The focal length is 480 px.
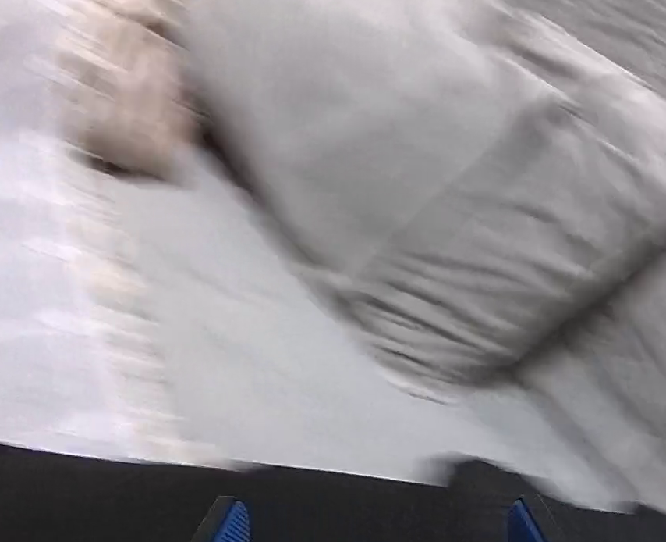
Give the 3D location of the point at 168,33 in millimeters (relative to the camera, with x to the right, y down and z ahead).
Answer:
(-180, -265, 457)

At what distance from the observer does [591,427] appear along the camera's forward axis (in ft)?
1.325

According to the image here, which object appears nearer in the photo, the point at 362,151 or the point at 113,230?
the point at 113,230

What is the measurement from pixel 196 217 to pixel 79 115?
142mm

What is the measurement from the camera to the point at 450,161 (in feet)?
1.270

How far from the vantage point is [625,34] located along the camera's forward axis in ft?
1.615

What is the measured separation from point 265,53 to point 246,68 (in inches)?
0.97

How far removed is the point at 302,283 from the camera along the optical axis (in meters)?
0.396

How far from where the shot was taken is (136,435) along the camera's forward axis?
193 millimetres

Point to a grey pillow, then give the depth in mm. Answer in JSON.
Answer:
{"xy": [456, 167], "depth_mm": 385}

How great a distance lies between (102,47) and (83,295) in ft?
0.844

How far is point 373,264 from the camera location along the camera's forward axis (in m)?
0.394

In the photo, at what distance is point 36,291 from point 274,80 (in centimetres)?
31.5

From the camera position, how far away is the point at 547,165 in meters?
0.364

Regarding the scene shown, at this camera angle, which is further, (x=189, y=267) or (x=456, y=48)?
(x=456, y=48)

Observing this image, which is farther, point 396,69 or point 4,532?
point 396,69

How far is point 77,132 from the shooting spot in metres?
0.355

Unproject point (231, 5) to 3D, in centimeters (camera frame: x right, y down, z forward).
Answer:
(-12.6, -32.6, 50.7)
